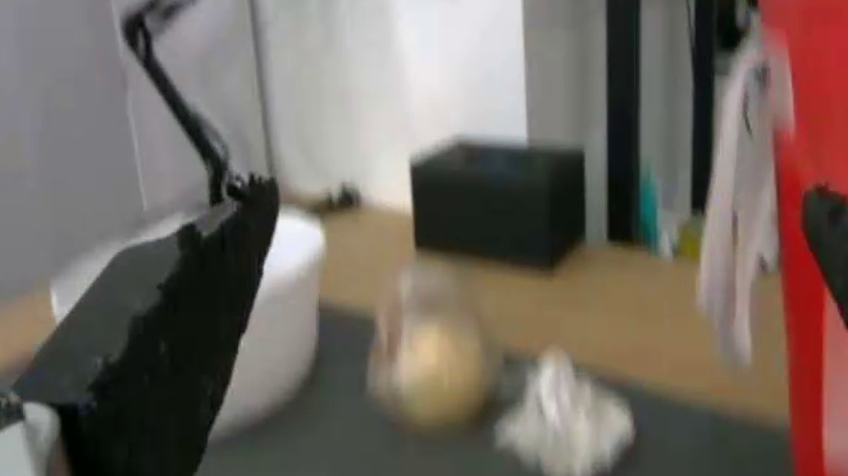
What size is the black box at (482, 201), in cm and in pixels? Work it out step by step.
Physical span ≈ 23.0 cm
Opposite edges: (413, 196), (585, 210)
Span in pixels = √((585 - 413)² + (210 - 196)²) = 173 px
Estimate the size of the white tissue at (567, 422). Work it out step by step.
Physical span ≈ 7.6 cm
Opposite edges: (534, 467), (597, 384)
Span in pixels = √((597 - 534)² + (467 - 384)²) = 104 px
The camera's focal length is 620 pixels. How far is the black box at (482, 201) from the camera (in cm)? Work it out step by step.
Depth = focal length · physical span / span in pixels = 620 · 23.0 / 173 = 82.4 cm
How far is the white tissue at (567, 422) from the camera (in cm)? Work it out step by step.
Depth = focal length · physical span / span in pixels = 620 · 7.6 / 104 = 45.3 cm
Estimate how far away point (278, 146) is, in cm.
118.8
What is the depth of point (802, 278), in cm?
21.0
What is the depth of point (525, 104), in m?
0.88
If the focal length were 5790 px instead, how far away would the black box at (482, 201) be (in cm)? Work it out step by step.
Depth = focal length · physical span / span in pixels = 5790 · 23.0 / 173 = 769.8 cm
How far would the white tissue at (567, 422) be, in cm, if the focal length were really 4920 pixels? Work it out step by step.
Depth = focal length · physical span / span in pixels = 4920 · 7.6 / 104 = 359.5 cm
